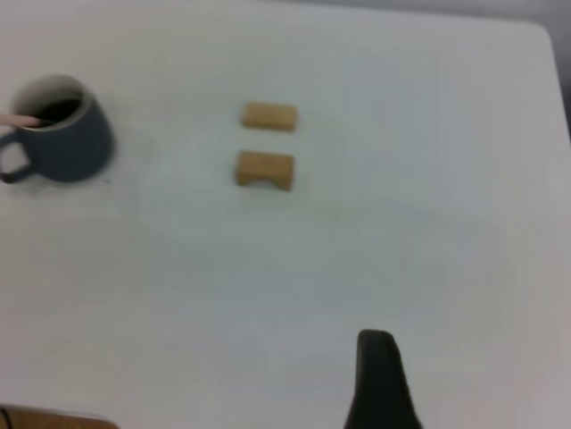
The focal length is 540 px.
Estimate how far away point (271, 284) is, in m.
0.53
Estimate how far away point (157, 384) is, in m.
0.48
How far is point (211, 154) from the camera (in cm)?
61.1
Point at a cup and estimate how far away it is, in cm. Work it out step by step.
Location: (63, 138)
Edge pixels: (55, 75), (57, 181)
Span in the image = sqrt((57 - 55)**2 + (181 - 75)**2) = 106 px
Physical span ~ 11.2 cm
Depth = focal length * physical span / span in the image = 540 * 11.2 / 106 = 57.1 cm
